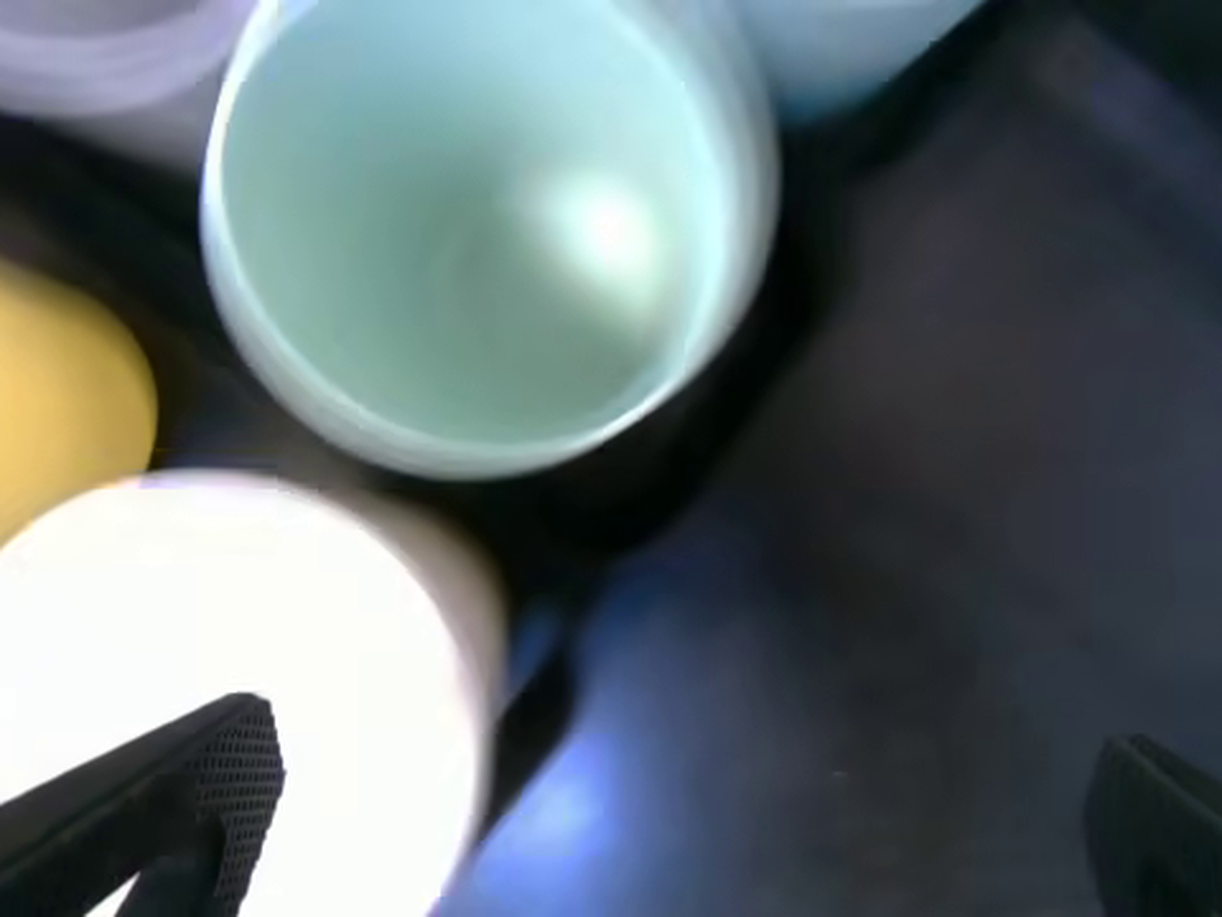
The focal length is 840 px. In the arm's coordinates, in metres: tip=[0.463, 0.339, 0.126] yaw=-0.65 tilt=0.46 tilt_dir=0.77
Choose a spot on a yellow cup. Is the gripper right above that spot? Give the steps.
Yellow cup: pixel (14, 403)
Going straight down, the gripper lands at: (654, 590)
Error right in the image ≈ -0.114 m
Error up in the image ≈ 0.040 m
Image right, in the arm's axes = (cos(yaw), sin(yaw)) = (cos(-0.65), sin(-0.65)) = (0.796, -0.605)
Image up, in the arm's axes = (-sin(yaw), cos(yaw)) = (0.605, 0.796)
Move = error right × image right + error up × image up = -0.114 × (0.796, -0.605) + 0.040 × (0.605, 0.796) = (-0.067, 0.101) m
Target = tip + move = (0.463, 0.339) + (-0.067, 0.101) = (0.396, 0.440) m
Length of the move = √((-0.067)² + 0.101²) = 0.121 m
Lined up (within 0.02 m)? 0.121 ≥ 0.02, so no
